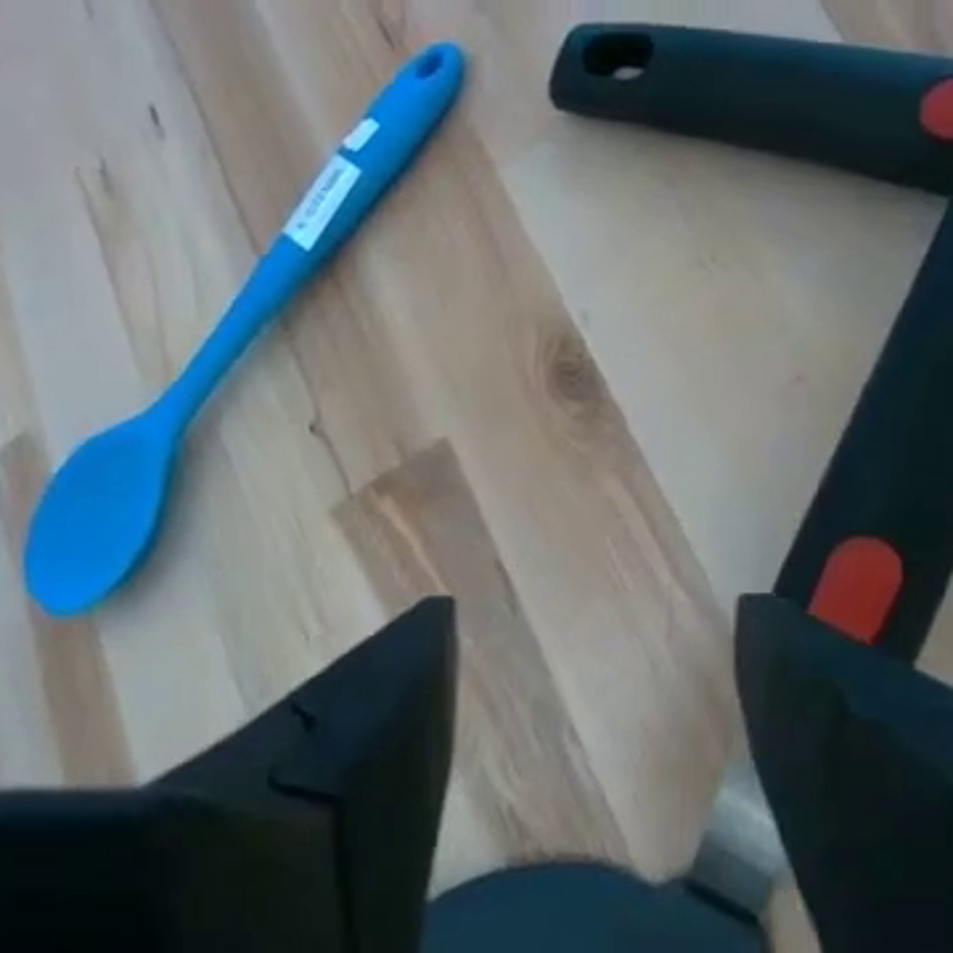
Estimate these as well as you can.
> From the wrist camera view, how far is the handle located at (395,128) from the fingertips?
The handle located at (395,128) is located 17.5 cm from the end effector's fingertips.
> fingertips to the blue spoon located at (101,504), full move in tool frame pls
The hand-frame displacement from the fingertips to the blue spoon located at (101,504) is 13.6 cm to the left, 3.6 cm down and 13.7 cm forward.
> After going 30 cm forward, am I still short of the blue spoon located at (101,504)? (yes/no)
No
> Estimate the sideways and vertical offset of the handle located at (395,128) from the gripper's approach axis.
In the end effector's frame, pointing the fingers straight at the handle located at (395,128) calls for a shift of 4.6 cm to the left and 6.7 cm up.
